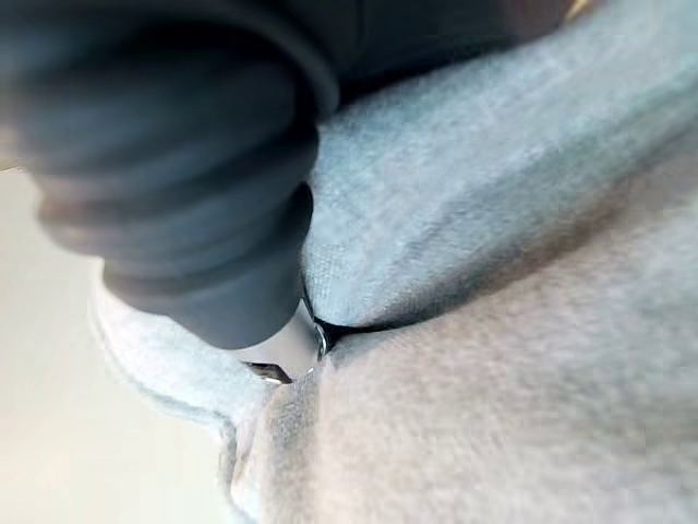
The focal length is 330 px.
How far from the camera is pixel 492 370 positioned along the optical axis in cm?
7.5

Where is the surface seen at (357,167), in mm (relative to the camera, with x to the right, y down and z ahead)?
(4, -26, 81)

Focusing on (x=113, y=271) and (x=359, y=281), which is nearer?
(x=113, y=271)

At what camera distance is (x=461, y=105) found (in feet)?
0.25

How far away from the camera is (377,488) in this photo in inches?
3.17

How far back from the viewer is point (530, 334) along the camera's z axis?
73mm

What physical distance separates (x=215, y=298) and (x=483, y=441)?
0.06 meters

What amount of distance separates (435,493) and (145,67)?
8.9 centimetres

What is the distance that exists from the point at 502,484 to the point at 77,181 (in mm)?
88

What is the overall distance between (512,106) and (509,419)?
7.0 centimetres

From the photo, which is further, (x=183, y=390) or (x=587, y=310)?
(x=183, y=390)

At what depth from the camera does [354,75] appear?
0.06m

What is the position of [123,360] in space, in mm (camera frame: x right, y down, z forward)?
(-75, 29, 114)

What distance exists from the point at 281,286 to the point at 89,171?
4.2 cm

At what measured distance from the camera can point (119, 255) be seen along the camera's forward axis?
0.06m

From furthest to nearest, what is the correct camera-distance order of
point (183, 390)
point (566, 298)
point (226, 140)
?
point (183, 390) > point (566, 298) > point (226, 140)

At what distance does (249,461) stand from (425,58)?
130mm

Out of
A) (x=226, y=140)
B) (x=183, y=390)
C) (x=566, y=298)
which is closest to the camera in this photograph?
(x=226, y=140)

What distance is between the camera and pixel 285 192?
2.50 inches

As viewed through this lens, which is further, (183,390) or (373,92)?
(183,390)

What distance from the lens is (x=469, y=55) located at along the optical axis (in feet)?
0.22

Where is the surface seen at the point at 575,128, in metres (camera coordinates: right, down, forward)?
(0.059, -0.037, 0.083)

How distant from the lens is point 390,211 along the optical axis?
0.09m
